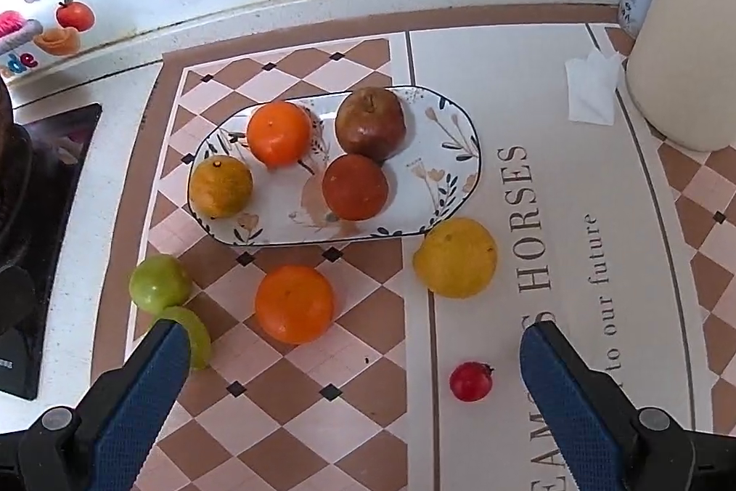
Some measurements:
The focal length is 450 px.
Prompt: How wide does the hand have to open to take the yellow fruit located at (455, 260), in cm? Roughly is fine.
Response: around 6 centimetres

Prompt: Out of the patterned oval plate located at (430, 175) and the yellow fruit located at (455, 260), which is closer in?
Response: the yellow fruit

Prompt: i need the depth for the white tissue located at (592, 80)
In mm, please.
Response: around 406 millimetres

